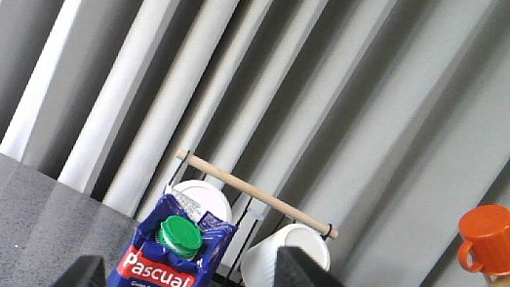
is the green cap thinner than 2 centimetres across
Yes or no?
no

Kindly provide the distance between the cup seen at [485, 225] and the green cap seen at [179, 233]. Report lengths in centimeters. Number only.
50.6

